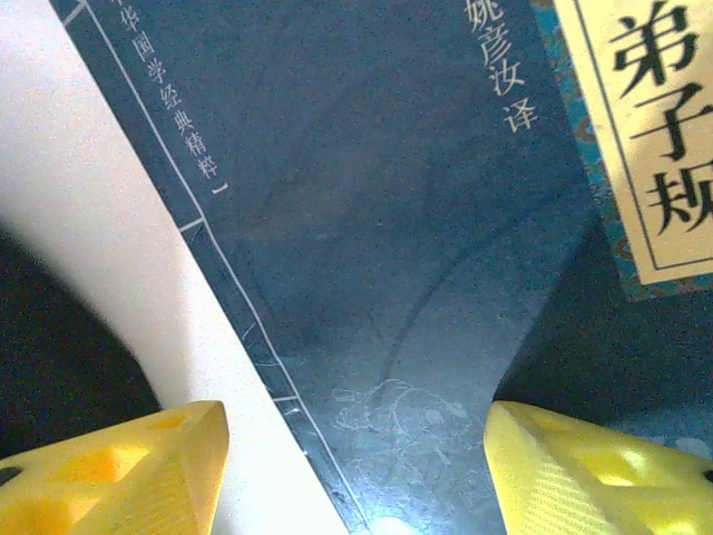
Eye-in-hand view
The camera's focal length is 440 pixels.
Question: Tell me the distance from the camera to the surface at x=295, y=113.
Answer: about 8.9 cm

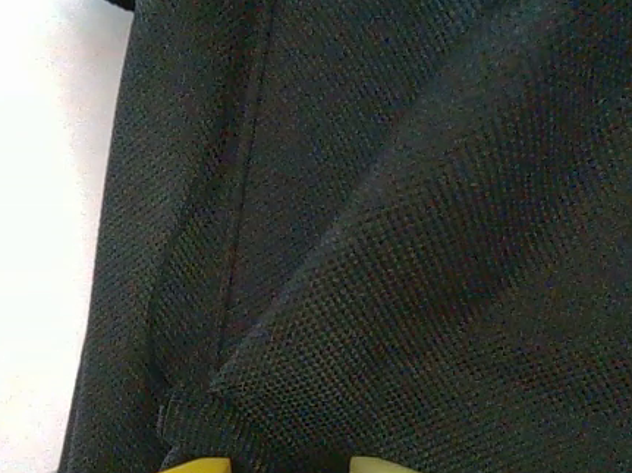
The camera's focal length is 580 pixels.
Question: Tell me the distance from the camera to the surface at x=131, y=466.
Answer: about 10.6 cm

